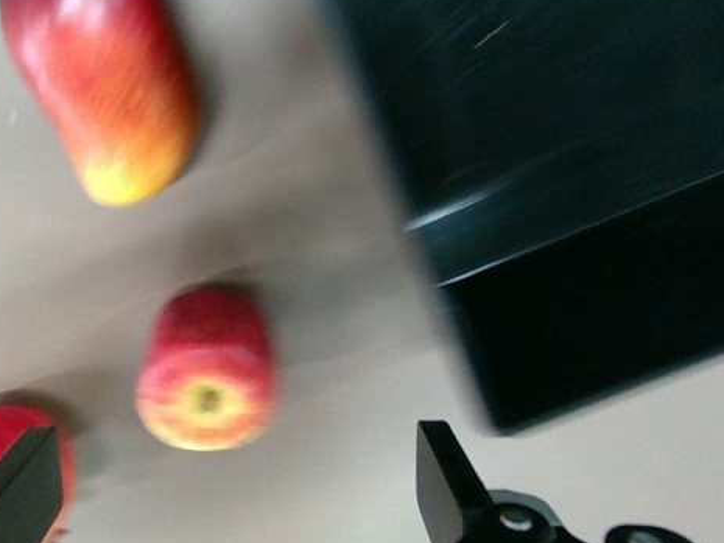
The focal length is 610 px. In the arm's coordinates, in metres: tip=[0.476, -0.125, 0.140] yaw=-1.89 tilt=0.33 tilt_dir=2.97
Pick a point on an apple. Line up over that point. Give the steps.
Apple: pixel (207, 380)
Where the gripper would land: (242, 213)
Gap right in the image: about -0.018 m
Gap up in the image: about -0.055 m
Image right, in the arm's axes = (cos(yaw), sin(yaw)) = (cos(-1.89), sin(-1.89)) = (-0.314, -0.949)
Image up, in the arm's axes = (-sin(yaw), cos(yaw)) = (0.949, -0.314)
Move = gap right * image right + gap up * image up = -0.018 * (-0.314, -0.949) + (-0.055) * (0.949, -0.314) = (-0.047, 0.034) m
New position = tip + move = (0.476, -0.125) + (-0.047, 0.034) = (0.429, -0.091) m
Distance to move = sqrt((-0.047)^2 + 0.034^2) = 0.058 m
Lined up before moving (within 0.02 m)? 0.058 >= 0.02, so no
